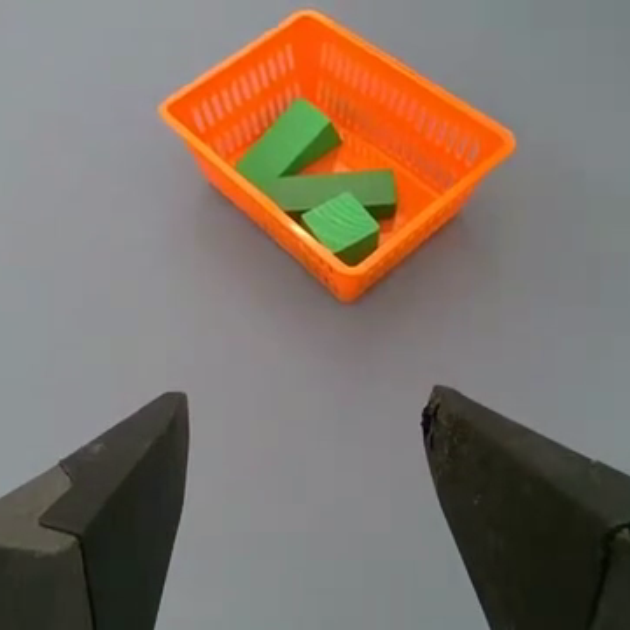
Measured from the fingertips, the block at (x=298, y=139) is 256 millimetres away.
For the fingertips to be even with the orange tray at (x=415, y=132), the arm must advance 231 millimetres.
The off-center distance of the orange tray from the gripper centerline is 77 millimetres right.
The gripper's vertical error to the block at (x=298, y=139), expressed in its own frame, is 42 millimetres up.
